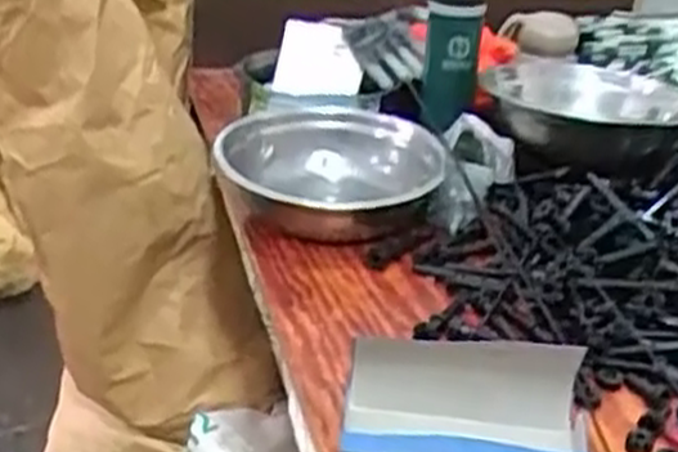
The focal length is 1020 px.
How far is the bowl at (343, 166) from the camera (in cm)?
101.9
